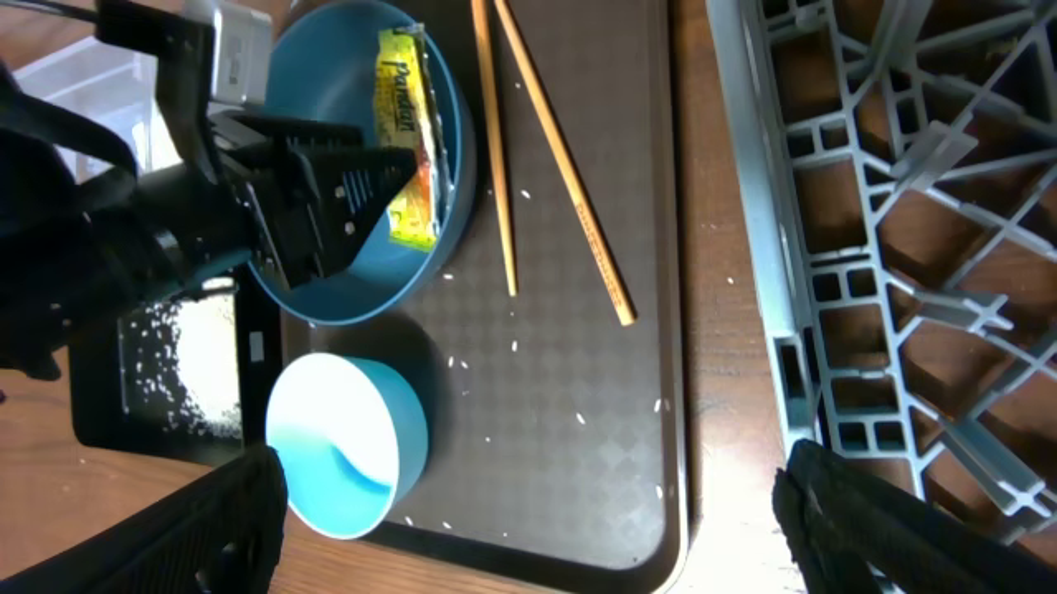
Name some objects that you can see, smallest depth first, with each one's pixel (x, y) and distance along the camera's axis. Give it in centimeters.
- gray plastic dish rack: [915, 113]; 22.2 cm
- dark brown tray: [557, 461]; 31.6 cm
- wooden chopstick: [483, 45]; 32.5 cm
- blue bowl: [322, 68]; 36.5 cm
- light blue cup: [349, 438]; 39.5 cm
- clear plastic container: [111, 86]; 44.5 cm
- black plastic container: [106, 410]; 53.8 cm

